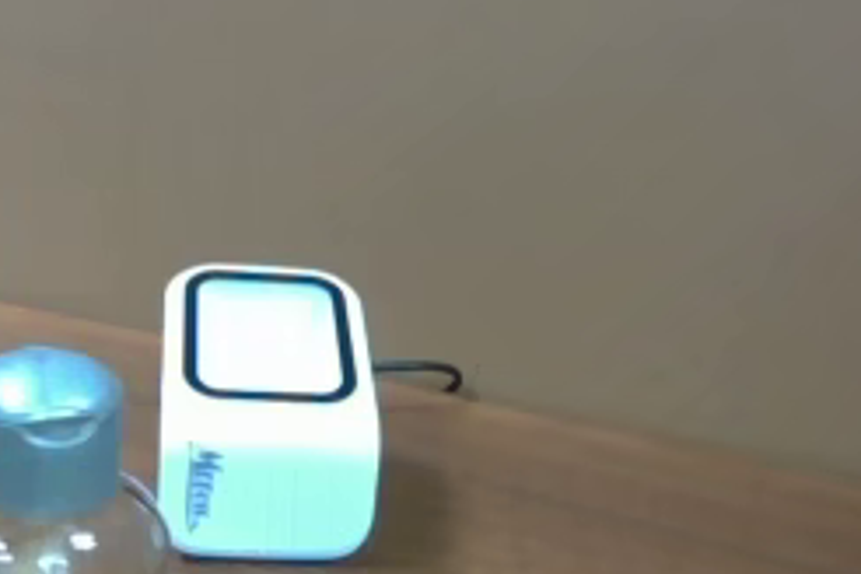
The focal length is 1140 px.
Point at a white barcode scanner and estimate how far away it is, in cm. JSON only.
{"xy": [267, 474], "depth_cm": 45.5}
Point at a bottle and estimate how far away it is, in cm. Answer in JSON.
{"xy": [43, 568], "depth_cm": 22.9}
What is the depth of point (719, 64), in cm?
53.6
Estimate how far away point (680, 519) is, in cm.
53.5
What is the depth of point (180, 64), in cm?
61.6
